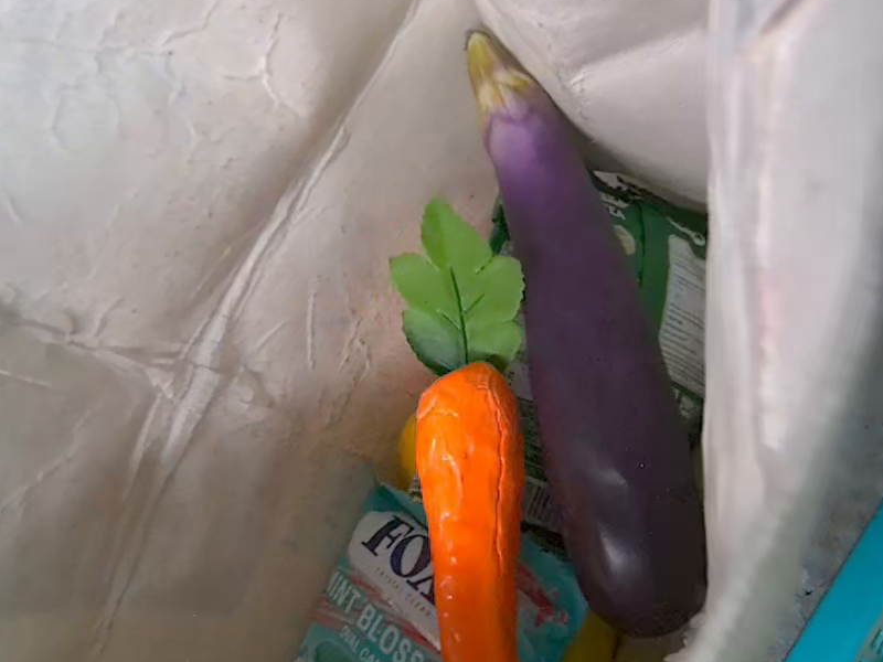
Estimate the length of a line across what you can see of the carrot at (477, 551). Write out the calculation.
Physical size ≈ 2.9 cm
Edge pixels: (432, 557), (520, 547)
Size in the image = √((520 - 432)² + (557 - 547)²) = 89 px
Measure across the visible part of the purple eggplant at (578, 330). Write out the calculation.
Physical size ≈ 3.9 cm
Edge pixels: (526, 343), (647, 314)
Size in the image = √((647 - 526)² + (343 - 314)²) = 124 px
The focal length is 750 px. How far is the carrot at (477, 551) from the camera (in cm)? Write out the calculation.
Depth = focal length · physical size / size in the image = 750 · 2.9 / 89 = 24.4 cm
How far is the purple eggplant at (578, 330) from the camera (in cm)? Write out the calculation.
Depth = focal length · physical size / size in the image = 750 · 3.9 / 124 = 23.6 cm
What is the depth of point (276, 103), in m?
0.226
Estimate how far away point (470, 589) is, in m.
0.239
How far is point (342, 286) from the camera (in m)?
0.274
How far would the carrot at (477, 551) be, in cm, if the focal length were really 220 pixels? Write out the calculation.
Depth = focal length · physical size / size in the image = 220 · 2.9 / 89 = 7.2 cm
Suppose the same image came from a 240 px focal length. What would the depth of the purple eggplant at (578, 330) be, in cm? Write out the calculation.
Depth = focal length · physical size / size in the image = 240 · 3.9 / 124 = 7.5 cm
